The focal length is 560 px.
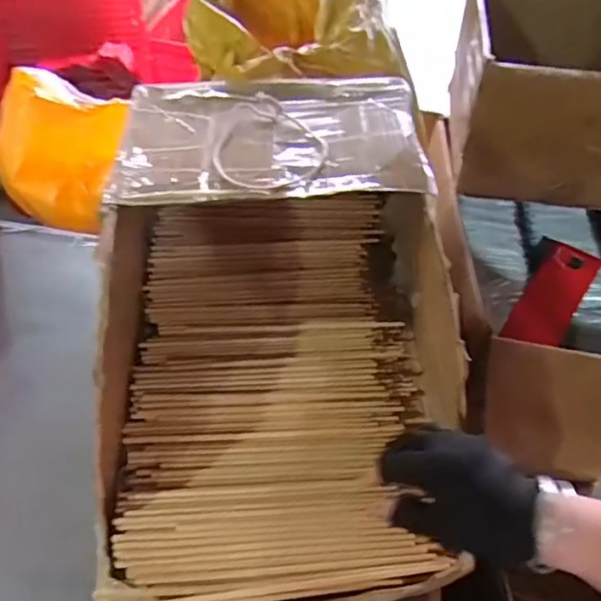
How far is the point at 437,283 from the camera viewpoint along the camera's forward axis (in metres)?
0.510

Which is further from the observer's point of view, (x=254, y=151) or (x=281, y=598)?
(x=254, y=151)

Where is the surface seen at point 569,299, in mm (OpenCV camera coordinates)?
(375, -2, 758)

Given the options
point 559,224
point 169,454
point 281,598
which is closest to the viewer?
point 281,598

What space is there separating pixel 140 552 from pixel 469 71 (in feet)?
2.355

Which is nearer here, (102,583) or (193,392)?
(102,583)

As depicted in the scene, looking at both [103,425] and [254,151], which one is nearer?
[103,425]

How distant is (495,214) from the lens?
937mm

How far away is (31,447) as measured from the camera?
0.557 m

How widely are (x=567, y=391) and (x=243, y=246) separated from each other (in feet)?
1.324

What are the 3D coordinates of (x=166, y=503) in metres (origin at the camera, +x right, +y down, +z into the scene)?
(-0.111, 0.169, 0.466)

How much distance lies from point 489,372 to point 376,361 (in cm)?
13.7

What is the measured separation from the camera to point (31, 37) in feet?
7.001

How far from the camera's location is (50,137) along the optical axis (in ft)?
3.780

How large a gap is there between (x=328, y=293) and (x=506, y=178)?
0.354m

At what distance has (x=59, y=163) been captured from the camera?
117.7 centimetres

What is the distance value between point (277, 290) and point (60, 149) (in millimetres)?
733

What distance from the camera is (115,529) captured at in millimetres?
452

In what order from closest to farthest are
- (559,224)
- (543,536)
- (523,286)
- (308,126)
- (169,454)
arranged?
1. (543,536)
2. (169,454)
3. (308,126)
4. (523,286)
5. (559,224)

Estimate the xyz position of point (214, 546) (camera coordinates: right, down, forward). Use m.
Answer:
(-0.070, 0.198, 0.445)

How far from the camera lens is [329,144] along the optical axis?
553mm

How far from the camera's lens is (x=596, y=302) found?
77.2cm

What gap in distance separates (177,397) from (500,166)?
1.838ft
